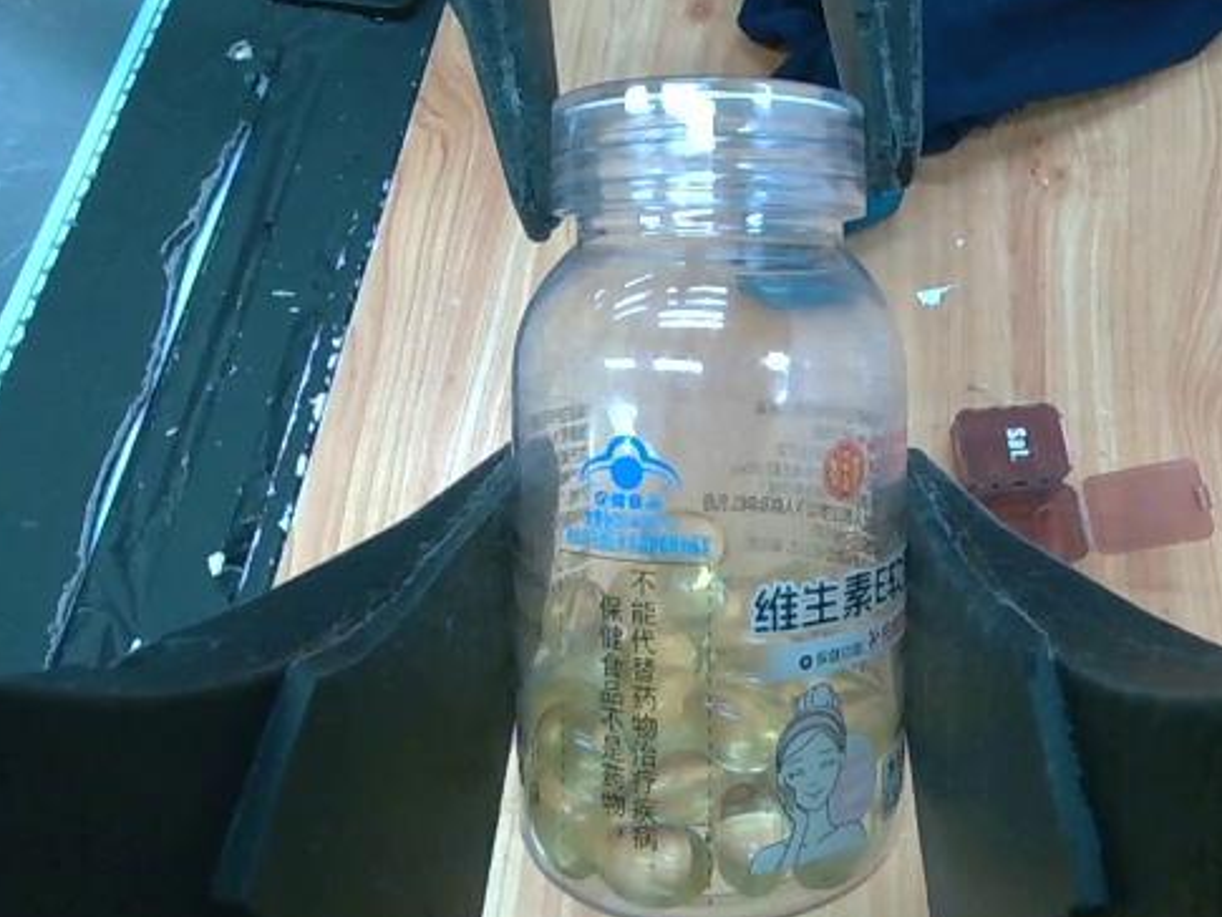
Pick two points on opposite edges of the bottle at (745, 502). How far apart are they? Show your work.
Physical size ≈ 4.5 cm
Edge pixels: (520, 502), (903, 502)
Size in the image = 903 − 520 = 383 px
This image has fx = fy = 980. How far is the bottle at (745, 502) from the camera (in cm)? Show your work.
Distance = focal length × physical size ÷ size in the image = 980 × 4.5 ÷ 383 = 11.5 cm
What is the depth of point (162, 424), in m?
0.36
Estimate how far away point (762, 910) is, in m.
0.10
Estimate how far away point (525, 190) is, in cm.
12.1
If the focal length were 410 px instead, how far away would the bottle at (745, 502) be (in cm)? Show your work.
Distance = focal length × physical size ÷ size in the image = 410 × 4.5 ÷ 383 = 4.8 cm
